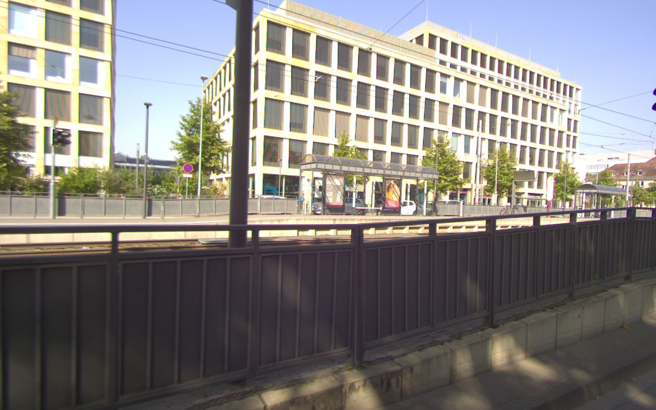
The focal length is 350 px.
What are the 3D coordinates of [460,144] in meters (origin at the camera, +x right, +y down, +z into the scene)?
(19.09, -8.33, 50.78)

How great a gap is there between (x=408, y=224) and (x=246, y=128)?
87.5 ft

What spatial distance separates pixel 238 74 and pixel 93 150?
145 ft

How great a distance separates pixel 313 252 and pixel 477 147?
4270 cm

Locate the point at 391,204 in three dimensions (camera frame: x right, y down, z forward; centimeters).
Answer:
(391, -1, 2171)

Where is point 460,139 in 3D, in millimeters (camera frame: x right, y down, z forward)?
(19085, -9150, 50772)

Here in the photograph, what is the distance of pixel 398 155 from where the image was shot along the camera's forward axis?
45.5 metres

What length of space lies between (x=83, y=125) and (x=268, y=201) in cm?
3090

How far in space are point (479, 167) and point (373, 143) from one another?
14.7 metres

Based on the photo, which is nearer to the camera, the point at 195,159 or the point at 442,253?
the point at 442,253

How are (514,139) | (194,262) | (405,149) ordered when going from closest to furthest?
(194,262) < (405,149) < (514,139)

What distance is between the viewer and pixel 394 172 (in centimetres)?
1971

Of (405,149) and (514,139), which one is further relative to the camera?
(514,139)

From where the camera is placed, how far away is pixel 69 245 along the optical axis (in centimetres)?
947

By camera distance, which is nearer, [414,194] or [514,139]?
[414,194]

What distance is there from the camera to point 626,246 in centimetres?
458

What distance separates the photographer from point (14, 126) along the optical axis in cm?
2202

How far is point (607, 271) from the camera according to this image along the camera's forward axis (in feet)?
14.3

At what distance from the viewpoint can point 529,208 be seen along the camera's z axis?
96.0 ft

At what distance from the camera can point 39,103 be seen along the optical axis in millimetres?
35904

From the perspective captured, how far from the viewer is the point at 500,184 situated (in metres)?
44.9

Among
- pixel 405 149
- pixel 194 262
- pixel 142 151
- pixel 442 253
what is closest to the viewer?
pixel 442 253

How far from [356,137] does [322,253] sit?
3736 centimetres
